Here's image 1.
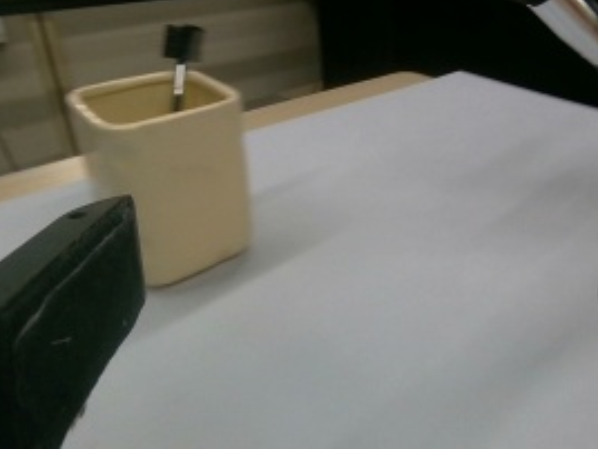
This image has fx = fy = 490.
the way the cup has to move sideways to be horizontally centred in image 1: right.
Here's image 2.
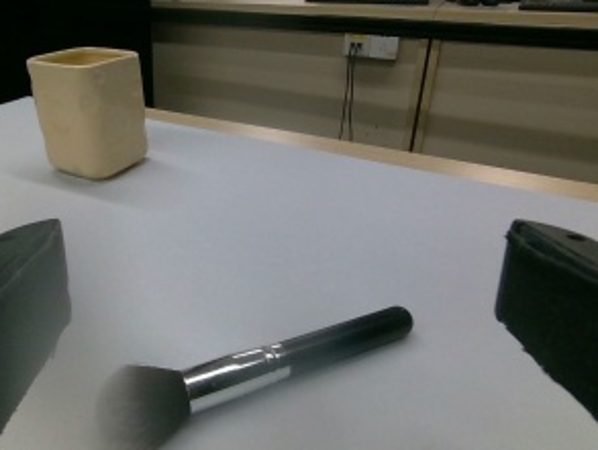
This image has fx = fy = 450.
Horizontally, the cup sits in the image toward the left.
